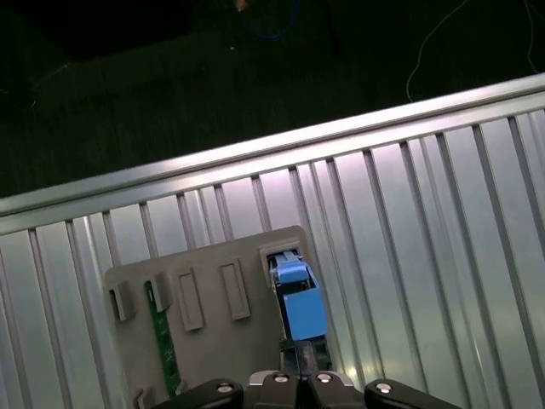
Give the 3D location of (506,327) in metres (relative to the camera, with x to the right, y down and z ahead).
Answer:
(0.241, 0.123, 0.344)

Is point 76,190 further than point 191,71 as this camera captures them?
No

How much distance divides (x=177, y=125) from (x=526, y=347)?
1.065 metres

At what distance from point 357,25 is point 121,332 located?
1.200 m

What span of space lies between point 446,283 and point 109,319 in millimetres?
347

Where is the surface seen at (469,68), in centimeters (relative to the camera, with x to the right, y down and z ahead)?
(67.6, -48.1, 114.5)

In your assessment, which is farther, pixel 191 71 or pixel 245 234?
pixel 191 71

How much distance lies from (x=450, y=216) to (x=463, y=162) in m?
0.058

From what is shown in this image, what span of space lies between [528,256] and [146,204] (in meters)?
0.400

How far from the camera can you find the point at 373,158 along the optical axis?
35.0cm

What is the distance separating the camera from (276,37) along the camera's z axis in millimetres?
1153

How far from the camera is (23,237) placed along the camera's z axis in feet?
1.123

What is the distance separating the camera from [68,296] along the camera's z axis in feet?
1.117

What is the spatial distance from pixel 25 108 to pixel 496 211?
54.55 inches

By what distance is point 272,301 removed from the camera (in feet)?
1.097

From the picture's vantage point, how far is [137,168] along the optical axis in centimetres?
34.7

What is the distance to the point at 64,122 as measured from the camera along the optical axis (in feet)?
3.727

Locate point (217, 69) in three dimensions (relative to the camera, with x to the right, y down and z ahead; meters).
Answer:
(-0.189, -0.475, 1.145)

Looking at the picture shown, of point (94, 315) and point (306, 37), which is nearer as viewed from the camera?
point (94, 315)

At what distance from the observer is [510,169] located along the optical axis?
34.9cm

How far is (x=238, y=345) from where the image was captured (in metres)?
0.333
